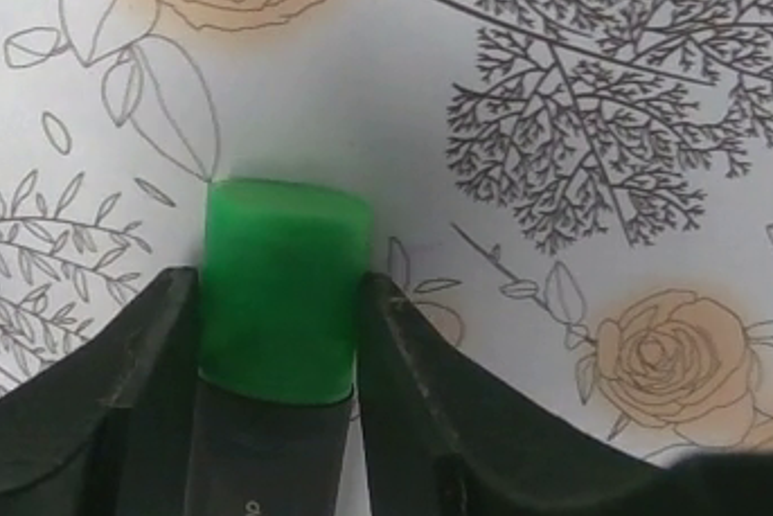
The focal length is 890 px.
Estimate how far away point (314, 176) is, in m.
0.145
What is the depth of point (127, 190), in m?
0.149
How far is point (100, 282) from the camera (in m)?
0.155
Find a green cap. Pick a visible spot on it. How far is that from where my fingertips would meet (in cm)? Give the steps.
Where the fingertips would meet: at (276, 288), depth ≈ 14.9 cm
Green cap: at (285, 291), depth ≈ 13.6 cm
Forward = object depth − fingertip depth = 13.6 − 14.9 = -1.3 cm
Right of the fingertips ≈ 0.1 cm
Down from the fingertips ≈ -0.1 cm
Straight-line distance = √(forward² + right² + down²) = √((-1.3)² + 0.1² + (-0.1)²) = 1.3 cm
